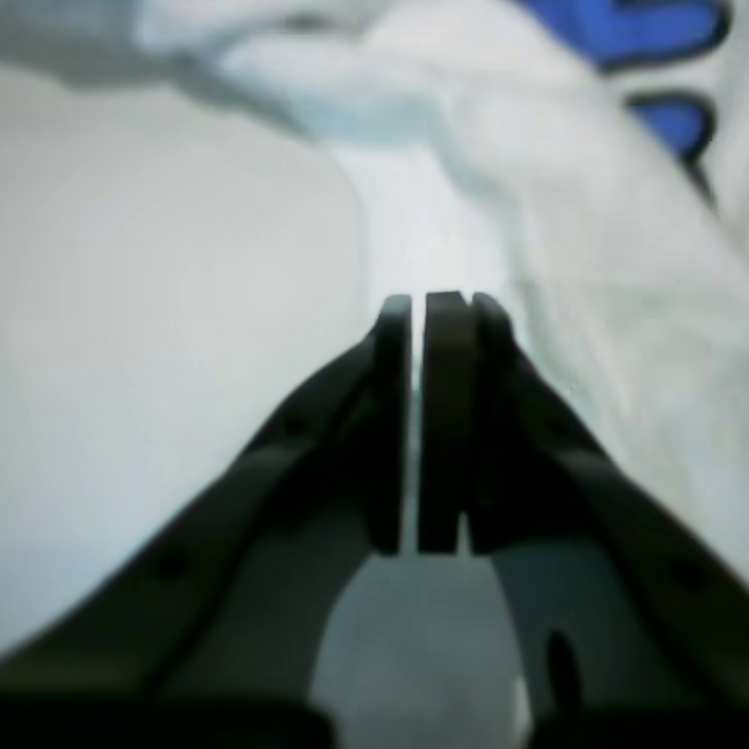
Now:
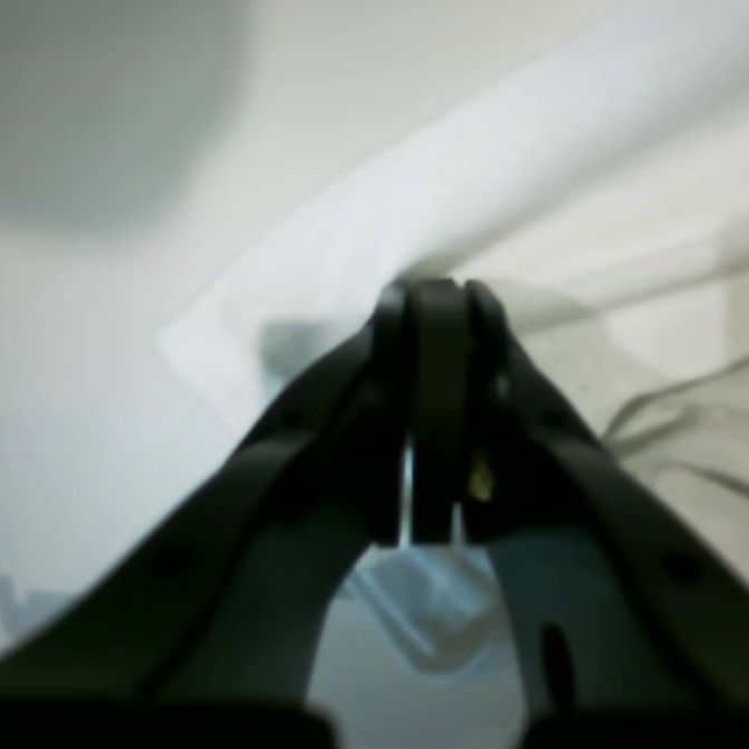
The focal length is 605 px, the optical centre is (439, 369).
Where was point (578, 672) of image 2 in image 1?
on the gripper
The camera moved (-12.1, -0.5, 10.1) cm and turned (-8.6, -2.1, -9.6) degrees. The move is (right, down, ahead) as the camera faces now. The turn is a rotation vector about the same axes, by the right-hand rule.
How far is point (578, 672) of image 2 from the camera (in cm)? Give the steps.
In image 1: it moves with the camera, so can't triangulate
Estimated depth ≈ 7.4 cm
